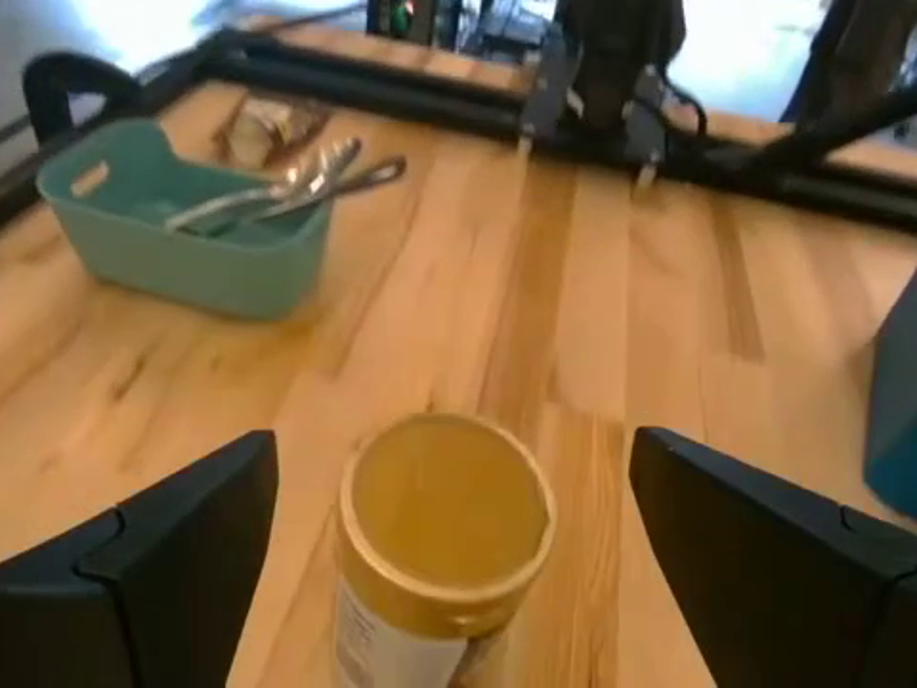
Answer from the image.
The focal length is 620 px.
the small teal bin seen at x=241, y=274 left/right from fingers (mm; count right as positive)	-98
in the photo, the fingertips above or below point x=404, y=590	above
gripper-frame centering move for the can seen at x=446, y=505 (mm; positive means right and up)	1, -50
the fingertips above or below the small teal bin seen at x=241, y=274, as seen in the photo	below
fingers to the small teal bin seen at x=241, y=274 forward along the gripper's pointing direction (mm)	220
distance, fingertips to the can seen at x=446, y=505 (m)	0.077
